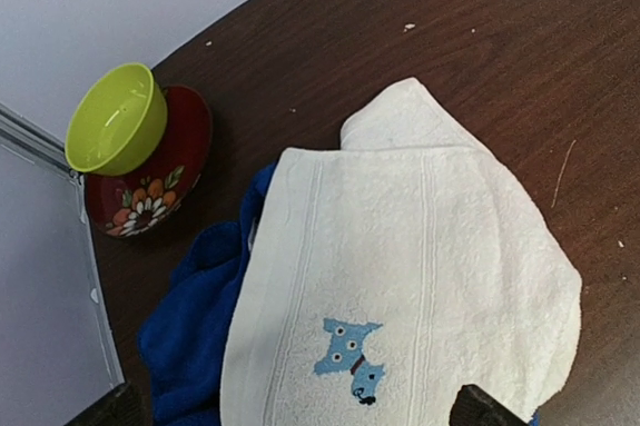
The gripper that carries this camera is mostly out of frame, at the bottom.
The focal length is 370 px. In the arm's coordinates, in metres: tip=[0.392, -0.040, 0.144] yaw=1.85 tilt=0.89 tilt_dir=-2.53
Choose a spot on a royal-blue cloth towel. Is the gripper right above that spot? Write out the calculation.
Royal-blue cloth towel: at (184, 335)
Going straight down, the gripper lands at: (364, 392)
Gap right in the picture ≈ -0.116 m
Gap up in the picture ≈ 0.031 m
Picture right, in the arm's axes = (cos(yaw), sin(yaw)) = (cos(1.85), sin(1.85)) = (-0.276, 0.961)
Picture up, in the arm's axes = (-sin(yaw), cos(yaw)) = (-0.961, -0.276)
Move = gap right × picture right + gap up × picture up = -0.116 × (-0.276, 0.961) + 0.031 × (-0.961, -0.276) = (0.002, -0.120) m
Target = tip + move = (0.392, -0.040) + (0.002, -0.120) = (0.394, -0.160) m
Length of the move = √(0.002² + (-0.120)²) = 0.120 m
Lined up (within 0.02 m)? 0.120 ≥ 0.02, so no
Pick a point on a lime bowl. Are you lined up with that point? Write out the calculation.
Lime bowl: at (117, 128)
Going straight down, the gripper lands at: (364, 392)
Gap right in the picture ≈ -0.234 m
Gap up in the picture ≈ 0.229 m
Picture right, in the arm's axes = (cos(yaw), sin(yaw)) = (cos(1.85), sin(1.85)) = (-0.276, 0.961)
Picture up, in the arm's axes = (-sin(yaw), cos(yaw)) = (-0.961, -0.276)
Move = gap right × picture right + gap up × picture up = -0.234 × (-0.276, 0.961) + 0.229 × (-0.961, -0.276) = (-0.155, -0.288) m
Target = tip + move = (0.392, -0.040) + (-0.155, -0.288) = (0.237, -0.328) m
Length of the move = √((-0.155)² + (-0.288)²) = 0.327 m
Lined up (within 0.02 m)? 0.327 ≥ 0.02, so no
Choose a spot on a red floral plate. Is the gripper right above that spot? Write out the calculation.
Red floral plate: at (129, 204)
Going straight down, the gripper lands at: (364, 392)
Gap right in the picture ≈ -0.211 m
Gap up in the picture ≈ 0.149 m
Picture right, in the arm's axes = (cos(yaw), sin(yaw)) = (cos(1.85), sin(1.85)) = (-0.276, 0.961)
Picture up, in the arm's axes = (-sin(yaw), cos(yaw)) = (-0.961, -0.276)
Move = gap right × picture right + gap up × picture up = -0.211 × (-0.276, 0.961) + 0.149 × (-0.961, -0.276) = (-0.085, -0.244) m
Target = tip + move = (0.392, -0.040) + (-0.085, -0.244) = (0.307, -0.284) m
Length of the move = √((-0.085)² + (-0.244)²) = 0.258 m
Lined up (within 0.02 m)? 0.258 ≥ 0.02, so no
